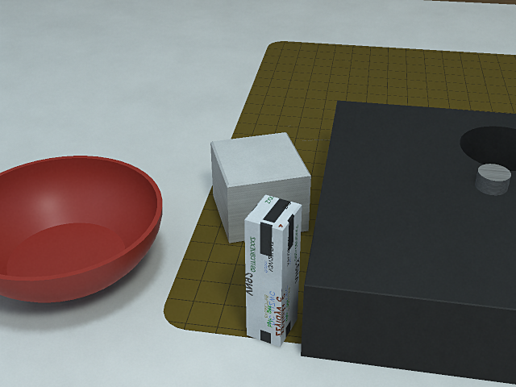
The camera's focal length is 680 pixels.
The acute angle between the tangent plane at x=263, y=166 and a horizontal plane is 0°.
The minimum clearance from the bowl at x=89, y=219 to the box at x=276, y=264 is 6 centimeters.
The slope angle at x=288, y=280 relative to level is 90°.
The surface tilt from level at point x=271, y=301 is 90°.
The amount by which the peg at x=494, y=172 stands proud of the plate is 1 centimeter.
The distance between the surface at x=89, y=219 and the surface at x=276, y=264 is 16 centimeters.
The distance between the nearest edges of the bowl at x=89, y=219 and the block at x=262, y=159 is 4 centimeters.
